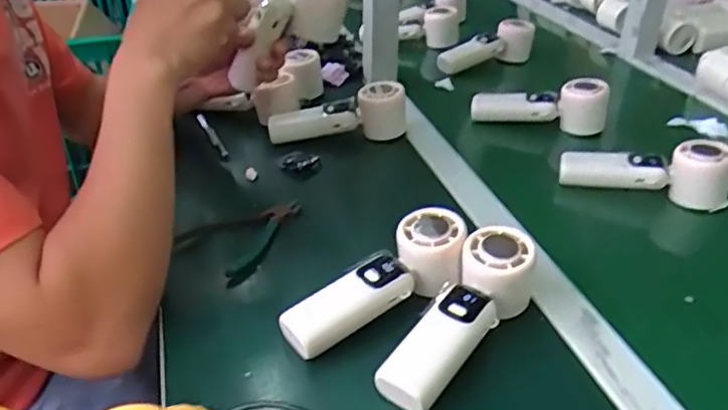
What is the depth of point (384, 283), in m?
0.471
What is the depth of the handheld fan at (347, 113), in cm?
76.6
